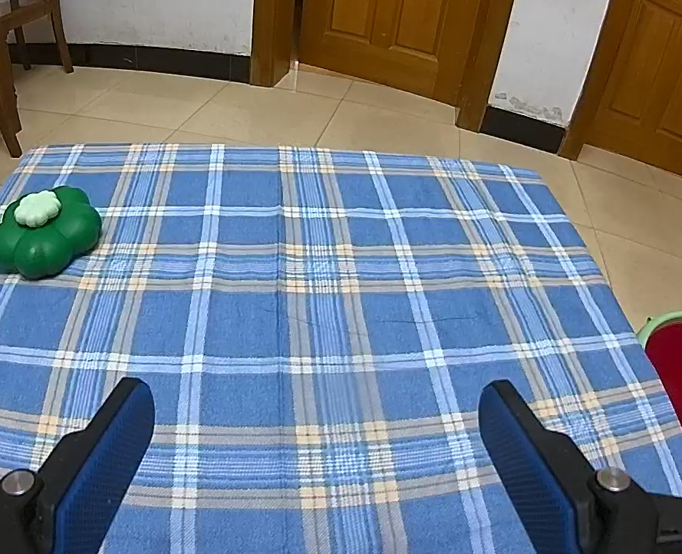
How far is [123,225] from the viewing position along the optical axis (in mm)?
358

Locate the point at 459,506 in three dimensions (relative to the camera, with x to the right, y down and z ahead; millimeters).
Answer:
(65, 126, 231)

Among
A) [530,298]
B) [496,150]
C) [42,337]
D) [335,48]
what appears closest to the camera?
[42,337]

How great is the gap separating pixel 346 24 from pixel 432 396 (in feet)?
6.66

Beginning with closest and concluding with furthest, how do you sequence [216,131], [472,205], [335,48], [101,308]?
[101,308]
[472,205]
[216,131]
[335,48]

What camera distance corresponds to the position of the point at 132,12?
173.6 centimetres

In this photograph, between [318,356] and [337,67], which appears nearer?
[318,356]

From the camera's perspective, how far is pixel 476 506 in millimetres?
232

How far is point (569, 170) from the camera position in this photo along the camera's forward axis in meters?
1.72

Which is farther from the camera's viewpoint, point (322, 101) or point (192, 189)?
point (322, 101)

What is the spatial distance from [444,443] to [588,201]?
1.62 m

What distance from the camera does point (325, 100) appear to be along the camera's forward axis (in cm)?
185.4

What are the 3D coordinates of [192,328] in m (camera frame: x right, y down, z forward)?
(-0.096, 0.034, 0.296)

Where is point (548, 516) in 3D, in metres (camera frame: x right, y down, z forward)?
(0.039, 0.045, 0.074)

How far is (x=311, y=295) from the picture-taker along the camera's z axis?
1.082 feet

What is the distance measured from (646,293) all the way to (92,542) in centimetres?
154.9

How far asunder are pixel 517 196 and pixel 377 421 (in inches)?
12.00

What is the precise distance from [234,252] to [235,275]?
2.4 centimetres

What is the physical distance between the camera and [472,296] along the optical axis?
347mm

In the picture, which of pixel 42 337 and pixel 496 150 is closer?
pixel 42 337

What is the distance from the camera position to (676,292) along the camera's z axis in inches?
50.38

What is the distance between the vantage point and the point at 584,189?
163.1cm

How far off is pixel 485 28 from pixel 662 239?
1038 millimetres
